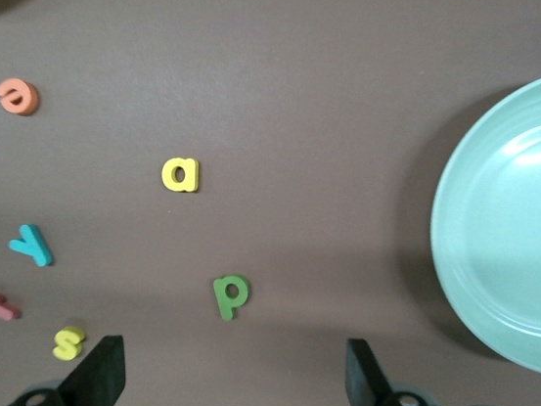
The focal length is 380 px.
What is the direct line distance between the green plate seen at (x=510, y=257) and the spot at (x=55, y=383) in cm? roughly 36.1 centimetres
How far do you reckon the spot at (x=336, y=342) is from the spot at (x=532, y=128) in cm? roughly 20.2 centimetres
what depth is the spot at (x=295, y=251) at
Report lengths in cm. roughly 28.1 centimetres
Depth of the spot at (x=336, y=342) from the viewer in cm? roughly 28.4 centimetres
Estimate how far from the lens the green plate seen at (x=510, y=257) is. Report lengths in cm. roughly 26.3 centimetres
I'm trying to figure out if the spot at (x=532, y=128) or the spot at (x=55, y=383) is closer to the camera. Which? the spot at (x=532, y=128)
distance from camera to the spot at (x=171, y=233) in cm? roughly 28.7 centimetres
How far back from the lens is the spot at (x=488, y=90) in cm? roughly 26.3 centimetres
